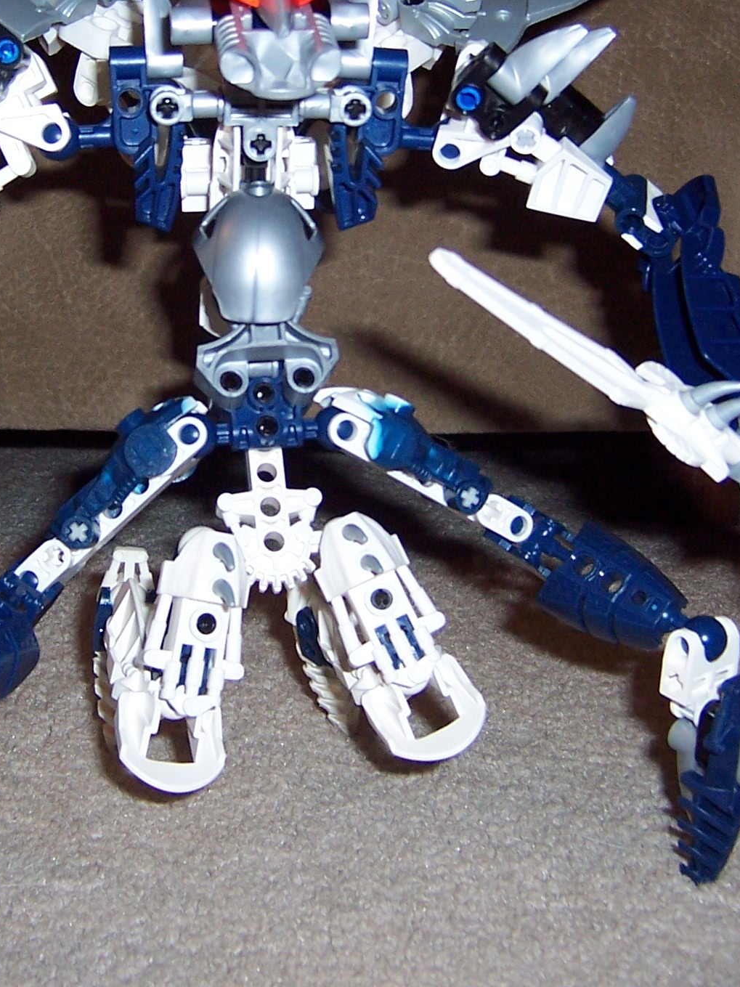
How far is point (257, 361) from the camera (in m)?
0.35
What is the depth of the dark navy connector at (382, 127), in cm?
34.3
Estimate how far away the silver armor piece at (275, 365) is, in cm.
35.4
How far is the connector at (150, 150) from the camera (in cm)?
34.3
